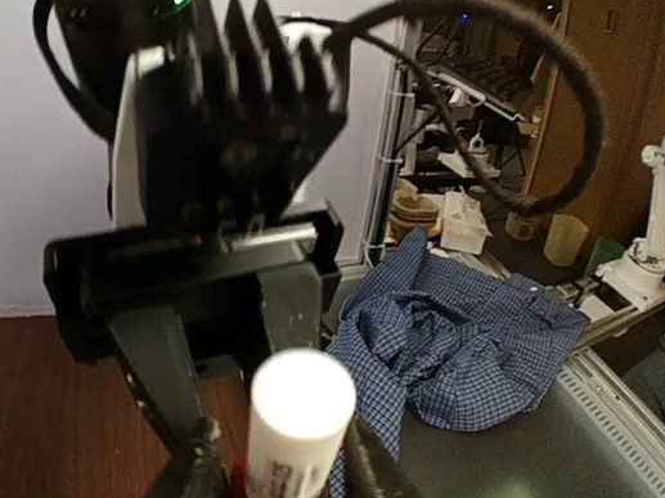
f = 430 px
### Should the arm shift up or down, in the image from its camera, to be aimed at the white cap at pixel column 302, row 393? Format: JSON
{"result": "up"}

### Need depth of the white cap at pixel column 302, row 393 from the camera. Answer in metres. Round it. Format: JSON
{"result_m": 0.06}

